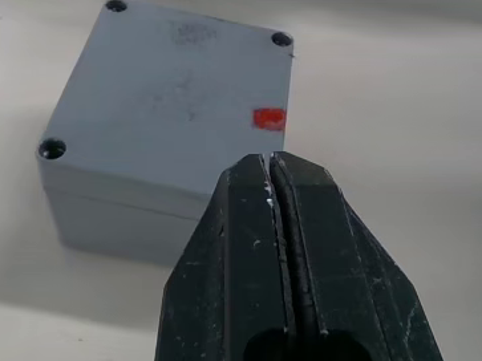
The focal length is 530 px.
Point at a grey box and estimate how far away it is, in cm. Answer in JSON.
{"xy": [125, 203], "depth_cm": 16.6}
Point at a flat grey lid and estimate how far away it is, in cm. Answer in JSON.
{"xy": [177, 84], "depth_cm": 17.8}
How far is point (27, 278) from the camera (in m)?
0.19
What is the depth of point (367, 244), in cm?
6.8
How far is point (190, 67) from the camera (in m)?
0.18
